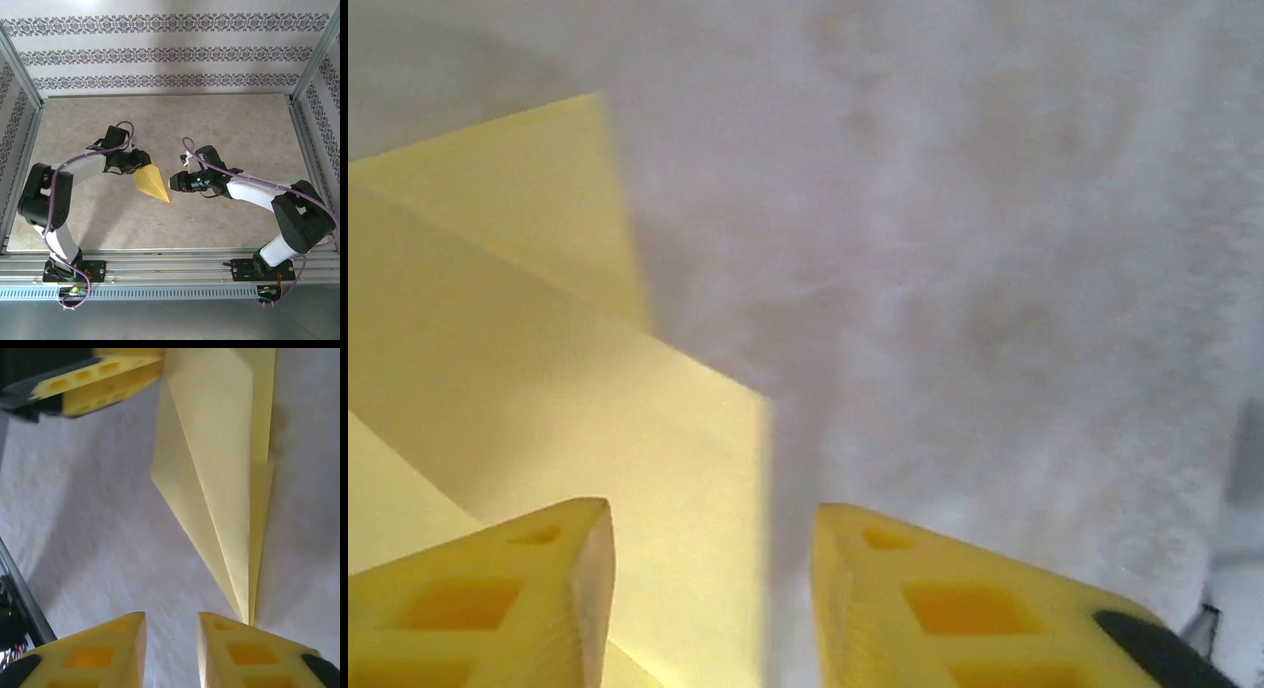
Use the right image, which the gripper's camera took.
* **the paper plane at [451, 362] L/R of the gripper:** left
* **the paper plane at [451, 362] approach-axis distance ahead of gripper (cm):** 4.4
